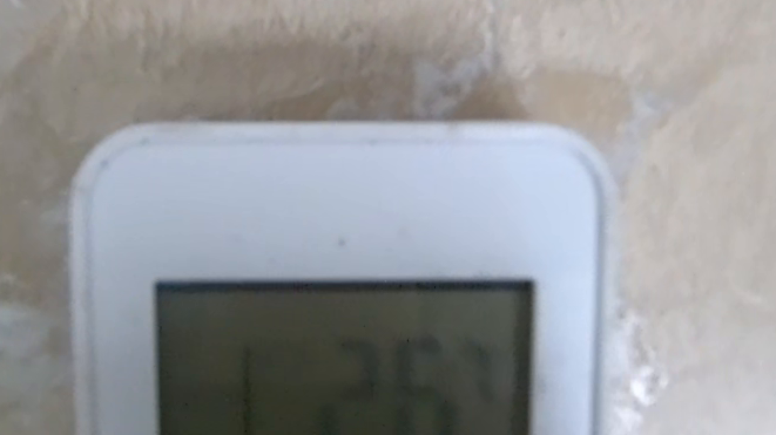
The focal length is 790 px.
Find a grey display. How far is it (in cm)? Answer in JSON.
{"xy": [346, 417], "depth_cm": 7.9}
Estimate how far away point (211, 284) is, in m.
0.077
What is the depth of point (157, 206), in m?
0.076
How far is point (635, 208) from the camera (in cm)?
9.5
